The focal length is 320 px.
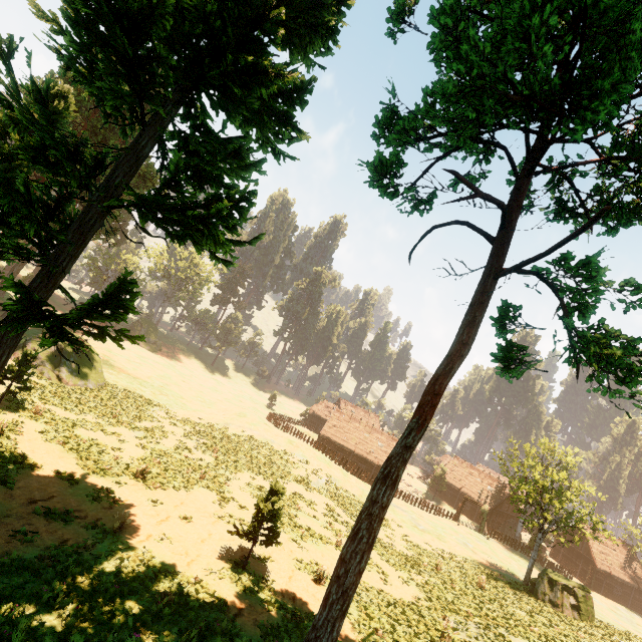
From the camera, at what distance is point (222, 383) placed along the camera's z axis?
6638cm

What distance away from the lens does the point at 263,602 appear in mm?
11734

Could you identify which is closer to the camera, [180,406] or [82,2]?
[82,2]

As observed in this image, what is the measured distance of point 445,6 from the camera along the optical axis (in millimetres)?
6691

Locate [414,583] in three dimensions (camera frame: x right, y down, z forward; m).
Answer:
(5.63, 15.74, 19.27)

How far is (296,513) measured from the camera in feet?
75.2

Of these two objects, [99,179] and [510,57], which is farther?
[99,179]

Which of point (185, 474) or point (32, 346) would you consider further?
point (32, 346)

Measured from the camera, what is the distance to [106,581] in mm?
9352

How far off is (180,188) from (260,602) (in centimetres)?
1471

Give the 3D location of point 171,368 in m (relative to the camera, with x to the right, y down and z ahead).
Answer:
(-25.71, 8.17, 55.03)

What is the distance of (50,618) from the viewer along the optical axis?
7.77 meters

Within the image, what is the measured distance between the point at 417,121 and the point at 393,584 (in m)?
22.9

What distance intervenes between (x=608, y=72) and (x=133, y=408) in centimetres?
3544

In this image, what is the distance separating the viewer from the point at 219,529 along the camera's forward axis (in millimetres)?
16047

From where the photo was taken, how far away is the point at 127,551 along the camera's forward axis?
1155 cm

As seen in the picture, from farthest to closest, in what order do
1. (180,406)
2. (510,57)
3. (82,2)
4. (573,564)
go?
(573,564)
(180,406)
(82,2)
(510,57)

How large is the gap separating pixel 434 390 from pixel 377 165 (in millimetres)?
7062

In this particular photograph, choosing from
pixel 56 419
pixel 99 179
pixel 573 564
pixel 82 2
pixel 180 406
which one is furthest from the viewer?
pixel 573 564

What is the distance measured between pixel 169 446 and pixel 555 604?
1217 inches

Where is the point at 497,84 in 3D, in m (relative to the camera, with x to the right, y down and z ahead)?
(4.15, -5.57, 7.57)

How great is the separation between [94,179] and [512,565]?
50.6 metres

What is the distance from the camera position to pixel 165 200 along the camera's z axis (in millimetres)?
9766
